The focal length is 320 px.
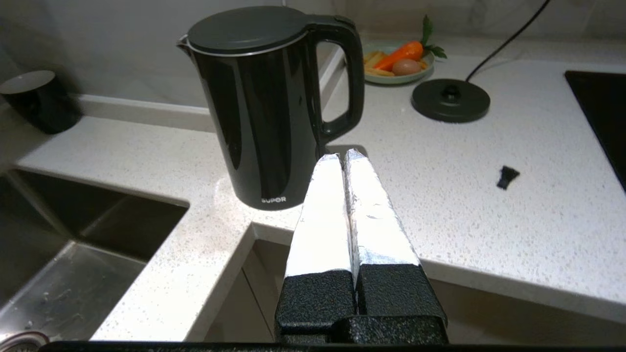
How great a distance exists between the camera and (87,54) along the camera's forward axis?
569 millimetres

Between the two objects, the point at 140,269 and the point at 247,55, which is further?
the point at 140,269

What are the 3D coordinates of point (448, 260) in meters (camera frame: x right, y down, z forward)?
(0.160, 0.095, 0.377)

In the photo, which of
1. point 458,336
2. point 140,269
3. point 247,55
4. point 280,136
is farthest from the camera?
point 140,269

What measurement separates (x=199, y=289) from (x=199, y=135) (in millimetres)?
319

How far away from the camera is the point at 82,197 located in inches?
22.44

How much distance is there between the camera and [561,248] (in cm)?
37.9

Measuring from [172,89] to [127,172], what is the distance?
16.8 centimetres

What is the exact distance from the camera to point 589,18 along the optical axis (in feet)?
2.14

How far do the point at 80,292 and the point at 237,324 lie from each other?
374 mm

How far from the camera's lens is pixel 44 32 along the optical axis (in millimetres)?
562

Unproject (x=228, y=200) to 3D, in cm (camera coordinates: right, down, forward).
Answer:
(-12.5, 2.9, 46.1)

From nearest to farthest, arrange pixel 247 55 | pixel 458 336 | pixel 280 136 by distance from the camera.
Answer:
pixel 247 55
pixel 280 136
pixel 458 336

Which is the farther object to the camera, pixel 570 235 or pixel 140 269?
pixel 140 269

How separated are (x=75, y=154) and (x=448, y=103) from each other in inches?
27.23

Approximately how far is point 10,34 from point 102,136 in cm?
24.6

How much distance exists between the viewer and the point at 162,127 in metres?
0.62

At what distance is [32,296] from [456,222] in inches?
30.84

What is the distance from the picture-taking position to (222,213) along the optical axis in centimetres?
44.2

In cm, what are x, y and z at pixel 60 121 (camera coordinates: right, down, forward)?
(-50.1, -11.9, 61.9)

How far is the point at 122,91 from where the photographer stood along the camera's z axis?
0.61 metres

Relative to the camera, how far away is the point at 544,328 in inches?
17.73

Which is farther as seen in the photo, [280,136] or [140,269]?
[140,269]
